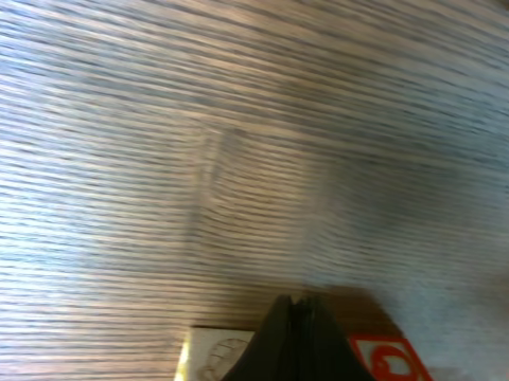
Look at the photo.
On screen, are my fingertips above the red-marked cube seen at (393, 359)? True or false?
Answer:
True
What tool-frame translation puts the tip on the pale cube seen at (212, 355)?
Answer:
Left 0.029 metres; down 0.026 metres; forward 0.007 metres
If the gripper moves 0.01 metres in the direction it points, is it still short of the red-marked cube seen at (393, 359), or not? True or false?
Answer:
True
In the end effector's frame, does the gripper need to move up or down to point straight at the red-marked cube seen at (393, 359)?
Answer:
Down
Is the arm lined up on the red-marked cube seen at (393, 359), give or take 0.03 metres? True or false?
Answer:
False
